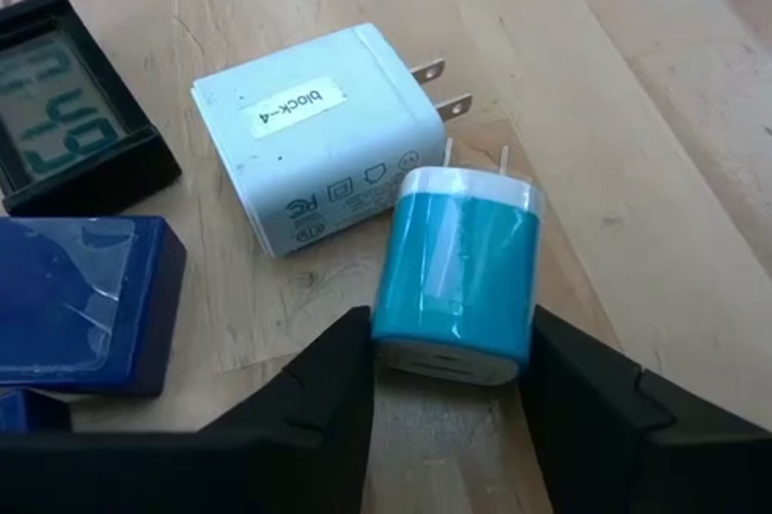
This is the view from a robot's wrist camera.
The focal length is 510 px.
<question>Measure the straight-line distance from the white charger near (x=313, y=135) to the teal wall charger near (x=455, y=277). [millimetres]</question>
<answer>around 38 millimetres</answer>
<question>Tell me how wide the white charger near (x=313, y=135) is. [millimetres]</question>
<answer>around 42 millimetres</answer>
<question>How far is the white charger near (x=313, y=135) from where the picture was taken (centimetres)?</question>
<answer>around 9.7 centimetres</answer>
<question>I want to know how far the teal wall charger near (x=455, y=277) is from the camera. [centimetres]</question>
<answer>around 8.7 centimetres</answer>
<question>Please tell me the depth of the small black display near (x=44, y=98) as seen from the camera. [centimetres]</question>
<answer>around 12.1 centimetres</answer>
